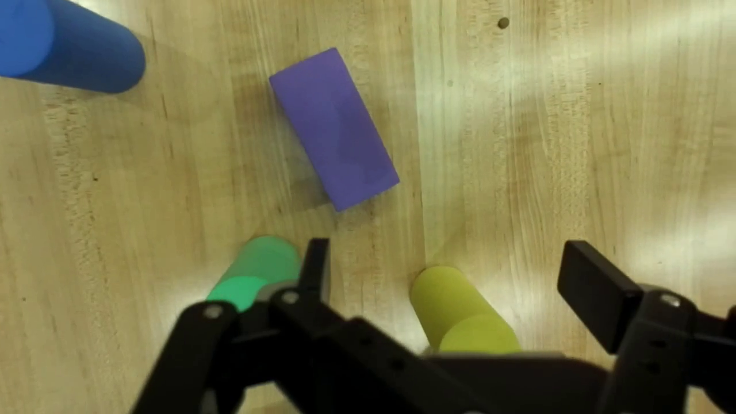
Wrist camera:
<question>Planning a pinch grasp on the purple arch block: how wide is it?
A) 3.7 cm
B) 1.9 cm</question>
<answer>A</answer>
<question>I want to know how far the green cylinder at (265, 261) is from the blue cylinder at (92, 51).
A) 12.4 cm
B) 58.9 cm
C) 27.1 cm</question>
<answer>A</answer>
<question>need distance the purple arch block at (334, 130) to the yellow cylinder at (454, 307)
A) 40.1 cm
B) 10.7 cm
C) 77.5 cm
D) 20.7 cm</question>
<answer>B</answer>
<question>How far does the purple arch block extend at its longest?
A) 7.6 cm
B) 11.9 cm</question>
<answer>A</answer>
<question>Depth of the yellow cylinder at (454, 307) from the viewer?
A) 5.1 cm
B) 20.8 cm
C) 10.3 cm</question>
<answer>B</answer>
<question>Report the depth value at the purple arch block.
A) 42.9 cm
B) 10.5 cm
C) 21.3 cm</question>
<answer>C</answer>
